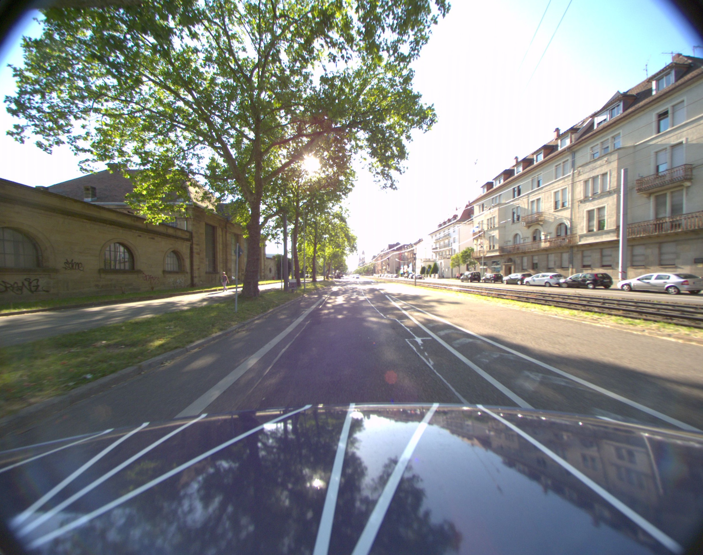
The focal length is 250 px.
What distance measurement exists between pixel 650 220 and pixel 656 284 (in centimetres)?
718

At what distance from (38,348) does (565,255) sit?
4021cm

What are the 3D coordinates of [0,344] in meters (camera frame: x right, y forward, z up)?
(-8.00, 5.60, -1.46)

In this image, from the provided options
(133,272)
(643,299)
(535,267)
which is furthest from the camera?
(535,267)

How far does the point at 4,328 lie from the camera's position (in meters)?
7.10

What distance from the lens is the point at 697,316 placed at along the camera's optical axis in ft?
27.5

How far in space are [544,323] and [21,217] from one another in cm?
2162

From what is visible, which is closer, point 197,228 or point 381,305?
point 381,305

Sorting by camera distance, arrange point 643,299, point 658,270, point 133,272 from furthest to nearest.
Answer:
point 658,270 → point 133,272 → point 643,299

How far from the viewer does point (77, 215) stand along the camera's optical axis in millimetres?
13574

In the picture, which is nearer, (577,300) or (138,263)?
(577,300)

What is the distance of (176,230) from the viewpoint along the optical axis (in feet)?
70.9

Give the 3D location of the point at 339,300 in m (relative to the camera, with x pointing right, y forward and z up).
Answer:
(-0.89, 16.55, -1.36)

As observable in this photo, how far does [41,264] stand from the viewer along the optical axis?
1230 cm

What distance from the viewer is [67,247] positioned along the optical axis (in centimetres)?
1309

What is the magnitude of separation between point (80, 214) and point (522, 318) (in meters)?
22.1

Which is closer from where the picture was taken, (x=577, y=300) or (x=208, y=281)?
(x=577, y=300)

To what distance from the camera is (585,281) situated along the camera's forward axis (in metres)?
22.0

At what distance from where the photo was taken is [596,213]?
81.0 feet

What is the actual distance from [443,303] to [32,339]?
14.2 m

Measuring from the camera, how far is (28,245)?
11.7 meters

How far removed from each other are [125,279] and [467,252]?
57383 mm

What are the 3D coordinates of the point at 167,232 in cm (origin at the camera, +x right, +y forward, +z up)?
(-1536, 2041, 394)
